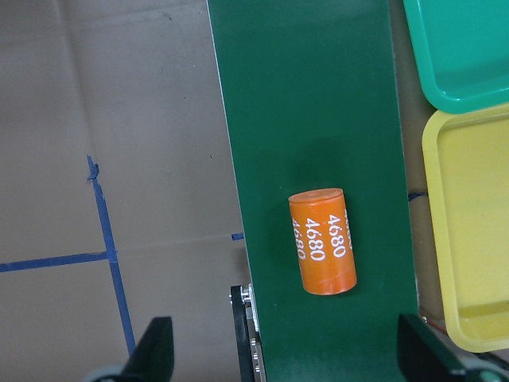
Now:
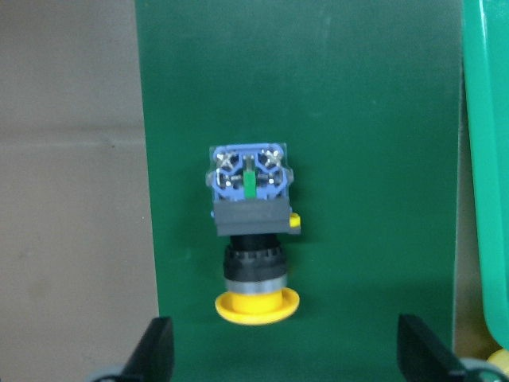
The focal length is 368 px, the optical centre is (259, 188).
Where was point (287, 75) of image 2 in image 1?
out of view
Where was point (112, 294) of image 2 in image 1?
[178, 125]
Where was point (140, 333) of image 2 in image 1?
[200, 150]
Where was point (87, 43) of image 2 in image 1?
out of view
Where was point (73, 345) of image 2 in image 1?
[154, 166]
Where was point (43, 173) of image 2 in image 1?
[124, 45]
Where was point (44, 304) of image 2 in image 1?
[132, 139]
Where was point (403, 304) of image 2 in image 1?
[364, 60]
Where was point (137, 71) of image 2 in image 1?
out of view
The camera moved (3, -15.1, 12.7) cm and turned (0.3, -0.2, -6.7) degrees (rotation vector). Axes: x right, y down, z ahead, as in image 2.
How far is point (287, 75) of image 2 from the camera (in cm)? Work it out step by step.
Same point in image 1: out of view, so can't triangulate
Depth by eye ≈ 16.8 cm
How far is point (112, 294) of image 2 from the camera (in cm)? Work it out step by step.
Same point in image 1: (178, 125)
Lens distortion: small
With the camera's turn undone = (178, 125) rotated by (-0.3, 0.2, 6.7) degrees = (187, 118)
Disparity in y = 118 - 294 = -176 px
Pixels from centre = 118 - 188 = -70 px
Depth = (focal length · move down - pixels from centre · move ahead) / disparity = (368 · (-15.1) - (-70) · 12.7) / (-176) = (-5556.8 - (-889)) / (-176) = -4667.8 / (-176) = 26.5 cm
